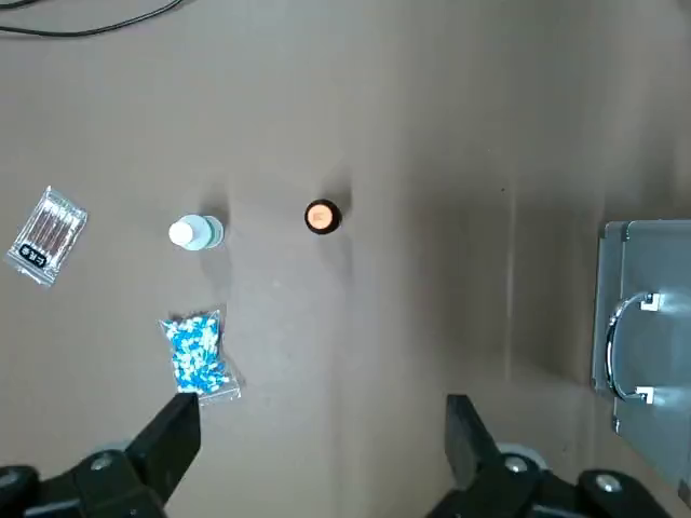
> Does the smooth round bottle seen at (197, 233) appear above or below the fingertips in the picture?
above
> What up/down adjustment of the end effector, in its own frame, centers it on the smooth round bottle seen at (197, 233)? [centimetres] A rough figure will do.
up: 4 cm
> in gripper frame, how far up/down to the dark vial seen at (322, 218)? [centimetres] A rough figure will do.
up: 6 cm
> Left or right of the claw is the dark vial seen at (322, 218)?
left
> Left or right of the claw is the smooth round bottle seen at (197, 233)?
left
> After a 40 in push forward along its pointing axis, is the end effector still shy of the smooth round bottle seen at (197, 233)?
no
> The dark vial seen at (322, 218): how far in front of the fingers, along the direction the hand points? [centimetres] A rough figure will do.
roughly 36 cm
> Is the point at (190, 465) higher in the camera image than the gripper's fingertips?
no
